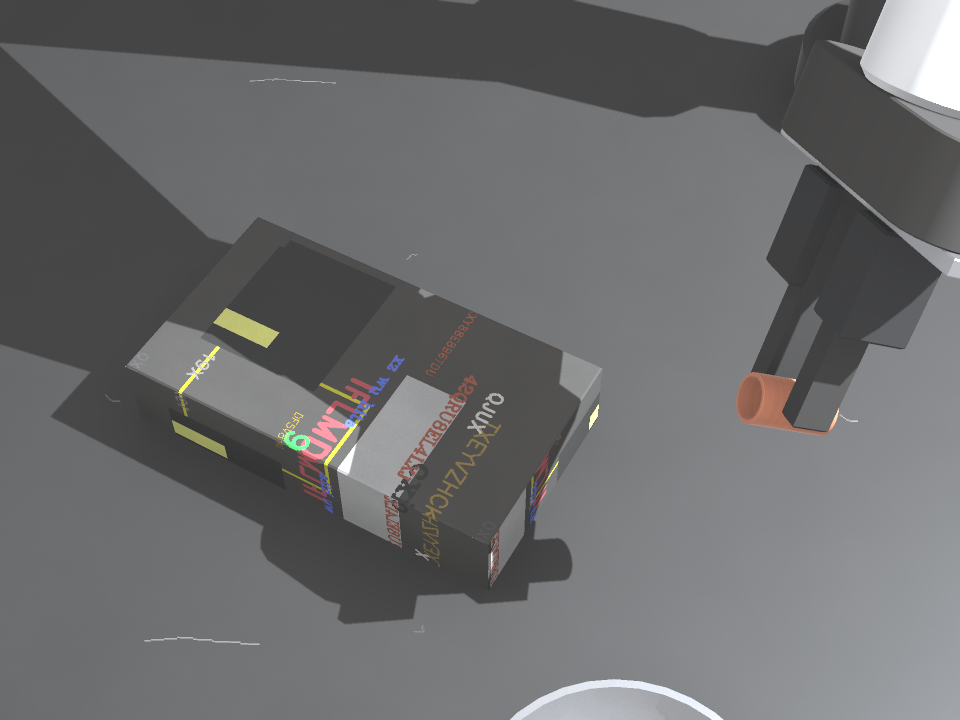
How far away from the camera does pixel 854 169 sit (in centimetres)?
47.3

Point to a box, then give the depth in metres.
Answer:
(369,398), 0.612 metres

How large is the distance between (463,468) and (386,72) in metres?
0.283

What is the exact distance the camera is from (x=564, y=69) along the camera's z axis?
791 mm

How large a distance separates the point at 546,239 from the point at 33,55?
304mm

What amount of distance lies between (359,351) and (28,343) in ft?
0.540

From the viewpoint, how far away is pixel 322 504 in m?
0.621

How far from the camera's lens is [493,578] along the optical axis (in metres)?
0.599

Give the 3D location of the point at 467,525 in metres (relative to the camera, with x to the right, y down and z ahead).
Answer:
(-0.005, 0.064, 0.575)

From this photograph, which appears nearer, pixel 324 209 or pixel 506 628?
pixel 506 628

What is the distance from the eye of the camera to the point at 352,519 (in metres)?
0.617

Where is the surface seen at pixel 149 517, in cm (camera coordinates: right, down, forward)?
(-13.9, 6.6, 62.2)

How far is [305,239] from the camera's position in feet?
2.183

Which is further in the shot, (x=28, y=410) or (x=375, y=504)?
(x=28, y=410)

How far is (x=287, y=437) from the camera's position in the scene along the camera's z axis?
600 mm

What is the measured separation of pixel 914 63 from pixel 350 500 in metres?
0.282

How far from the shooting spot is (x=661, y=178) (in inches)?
29.21
